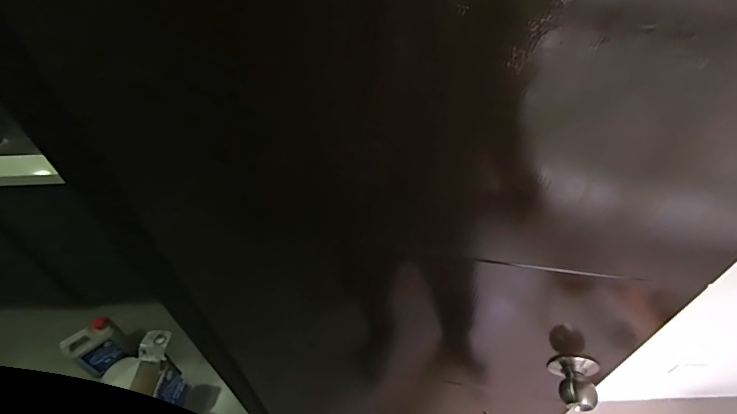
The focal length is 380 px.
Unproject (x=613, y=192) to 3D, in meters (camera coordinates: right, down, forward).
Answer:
(0.826, -0.048, 1.292)

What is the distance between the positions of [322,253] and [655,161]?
118.3 cm

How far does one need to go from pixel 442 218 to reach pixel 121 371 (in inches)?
55.67

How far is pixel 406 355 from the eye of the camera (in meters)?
1.495

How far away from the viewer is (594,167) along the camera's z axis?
4.399 ft

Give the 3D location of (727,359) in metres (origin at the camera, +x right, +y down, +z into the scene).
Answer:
(1.281, 0.542, 1.368)

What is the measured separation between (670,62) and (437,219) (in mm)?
841

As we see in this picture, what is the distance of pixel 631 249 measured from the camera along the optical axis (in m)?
1.237

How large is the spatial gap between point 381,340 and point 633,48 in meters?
1.302

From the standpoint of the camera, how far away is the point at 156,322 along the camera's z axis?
160.5 centimetres

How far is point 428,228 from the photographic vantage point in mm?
1472

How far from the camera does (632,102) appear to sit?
1209mm

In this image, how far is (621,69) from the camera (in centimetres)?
120.9

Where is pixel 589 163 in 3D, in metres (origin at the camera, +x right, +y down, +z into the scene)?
(0.775, -0.153, 1.347)

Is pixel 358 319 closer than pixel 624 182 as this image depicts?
No

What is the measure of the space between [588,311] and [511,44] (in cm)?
87.2

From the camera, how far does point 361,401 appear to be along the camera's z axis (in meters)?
1.497

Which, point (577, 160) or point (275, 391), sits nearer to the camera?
point (577, 160)

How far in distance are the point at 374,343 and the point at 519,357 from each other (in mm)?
536

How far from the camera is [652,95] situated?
1.149m

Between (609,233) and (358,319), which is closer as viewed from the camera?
(609,233)
